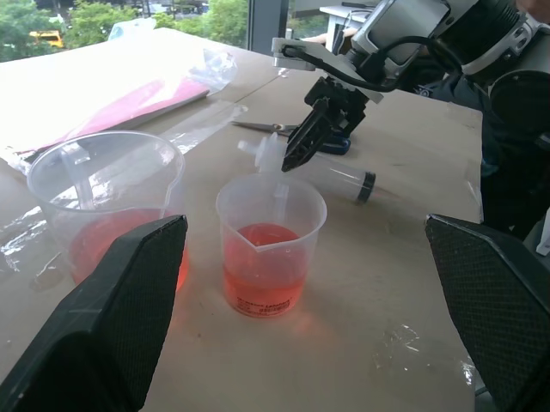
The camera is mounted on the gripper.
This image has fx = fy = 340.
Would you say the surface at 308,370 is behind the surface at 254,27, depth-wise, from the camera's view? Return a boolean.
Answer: False
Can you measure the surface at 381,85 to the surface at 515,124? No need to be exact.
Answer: About 128 mm
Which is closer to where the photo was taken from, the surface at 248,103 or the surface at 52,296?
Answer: The surface at 52,296
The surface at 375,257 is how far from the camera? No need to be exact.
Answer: About 306 mm
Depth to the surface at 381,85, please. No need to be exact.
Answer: About 305 mm
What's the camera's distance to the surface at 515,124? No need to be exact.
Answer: About 313 mm
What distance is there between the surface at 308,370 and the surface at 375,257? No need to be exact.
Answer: About 122 mm
